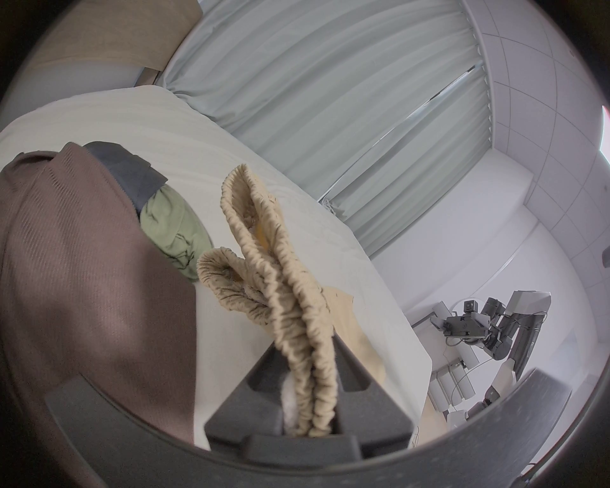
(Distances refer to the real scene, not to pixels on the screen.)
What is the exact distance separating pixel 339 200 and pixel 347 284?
1065mm

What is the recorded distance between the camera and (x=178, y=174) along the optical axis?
27.4 cm

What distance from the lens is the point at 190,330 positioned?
138 millimetres

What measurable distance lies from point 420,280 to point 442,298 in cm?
48.2

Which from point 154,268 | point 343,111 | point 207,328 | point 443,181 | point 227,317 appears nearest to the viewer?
point 154,268

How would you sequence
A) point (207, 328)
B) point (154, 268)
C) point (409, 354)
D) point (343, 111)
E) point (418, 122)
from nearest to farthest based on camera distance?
point (154, 268), point (207, 328), point (409, 354), point (343, 111), point (418, 122)

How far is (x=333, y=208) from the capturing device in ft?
4.965

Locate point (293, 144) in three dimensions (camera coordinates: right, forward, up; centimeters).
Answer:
(-8.1, 102.3, 68.3)

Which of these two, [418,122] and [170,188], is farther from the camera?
[418,122]

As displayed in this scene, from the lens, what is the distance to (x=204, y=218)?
27.1 cm

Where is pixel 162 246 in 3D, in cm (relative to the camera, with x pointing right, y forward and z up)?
(-16.3, 15.2, -0.3)

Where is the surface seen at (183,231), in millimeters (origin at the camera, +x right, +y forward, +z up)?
(-154, 180, 17)

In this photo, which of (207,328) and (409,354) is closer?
(207,328)

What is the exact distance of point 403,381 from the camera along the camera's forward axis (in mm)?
387

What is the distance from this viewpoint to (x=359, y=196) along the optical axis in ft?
4.852

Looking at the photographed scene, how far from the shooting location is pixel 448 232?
167.4 cm

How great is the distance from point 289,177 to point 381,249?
65.39 inches

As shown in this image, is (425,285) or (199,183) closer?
(199,183)

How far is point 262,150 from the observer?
39.45 inches

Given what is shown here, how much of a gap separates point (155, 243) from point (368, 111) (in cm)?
137.8

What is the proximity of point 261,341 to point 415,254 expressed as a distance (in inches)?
88.70

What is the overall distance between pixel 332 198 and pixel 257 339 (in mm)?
1406

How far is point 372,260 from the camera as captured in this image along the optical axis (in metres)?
2.233
